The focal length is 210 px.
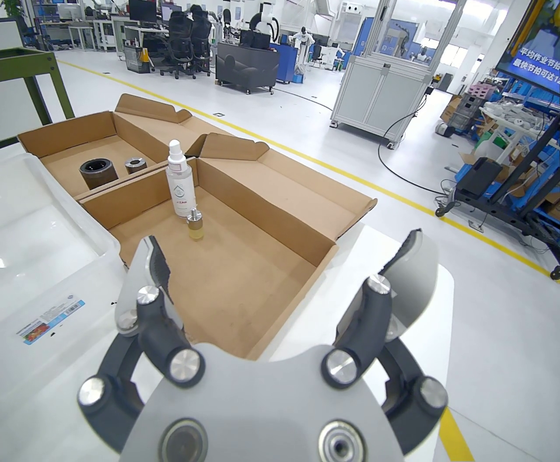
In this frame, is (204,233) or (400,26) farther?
(400,26)

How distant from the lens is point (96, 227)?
0.789 feet

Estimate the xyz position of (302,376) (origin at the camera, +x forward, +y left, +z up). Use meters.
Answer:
(0.056, -0.008, -0.042)

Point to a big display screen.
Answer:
(533,49)

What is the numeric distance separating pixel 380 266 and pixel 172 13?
4632 mm

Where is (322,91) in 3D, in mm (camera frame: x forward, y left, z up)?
(4579, -1076, 2935)

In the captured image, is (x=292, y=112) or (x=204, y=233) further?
(x=292, y=112)

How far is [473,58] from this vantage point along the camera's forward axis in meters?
4.12

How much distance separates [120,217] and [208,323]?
0.24 meters

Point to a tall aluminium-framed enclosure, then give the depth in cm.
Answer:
(372, 101), 251.4 cm

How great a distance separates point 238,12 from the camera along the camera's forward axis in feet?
9.70

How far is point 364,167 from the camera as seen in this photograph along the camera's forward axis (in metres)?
2.09

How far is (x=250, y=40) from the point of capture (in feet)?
10.07

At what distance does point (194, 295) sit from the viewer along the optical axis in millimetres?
292

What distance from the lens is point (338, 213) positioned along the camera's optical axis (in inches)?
17.49

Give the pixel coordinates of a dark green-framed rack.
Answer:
(26, 53)

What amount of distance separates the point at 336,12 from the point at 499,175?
688.1 cm

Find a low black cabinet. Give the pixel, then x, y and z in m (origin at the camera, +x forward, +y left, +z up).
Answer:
(247,66), at (3.113, 0.413, 2.395)

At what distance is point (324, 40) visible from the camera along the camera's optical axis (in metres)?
5.76

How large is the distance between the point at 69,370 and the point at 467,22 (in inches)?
283.80

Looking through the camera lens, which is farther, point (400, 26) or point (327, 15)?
point (327, 15)
